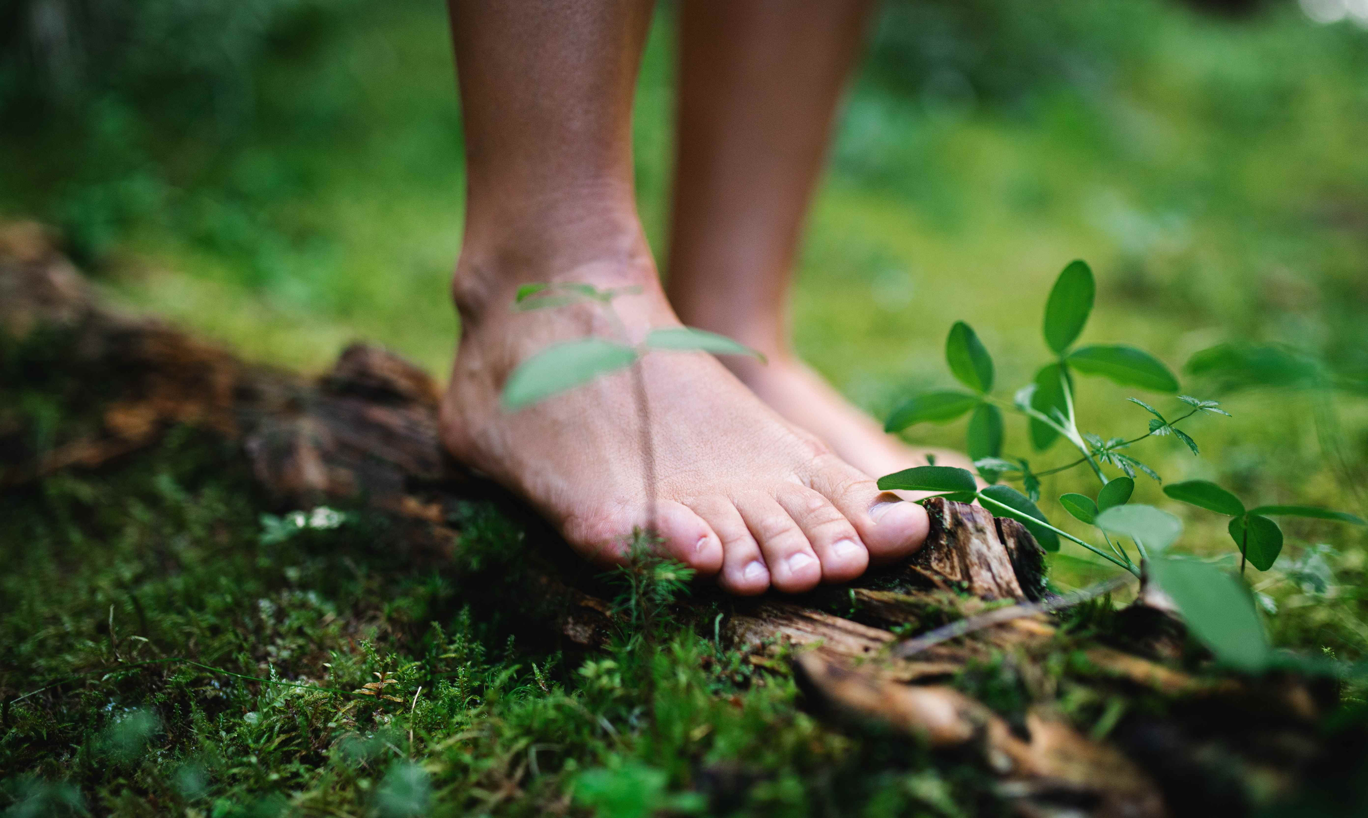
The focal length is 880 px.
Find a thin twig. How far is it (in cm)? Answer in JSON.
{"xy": [1004, 617], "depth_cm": 34.9}
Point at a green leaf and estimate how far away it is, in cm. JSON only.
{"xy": [562, 369], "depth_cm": 28.2}
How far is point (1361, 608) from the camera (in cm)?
51.9
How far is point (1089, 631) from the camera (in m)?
0.34
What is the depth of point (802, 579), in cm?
41.1
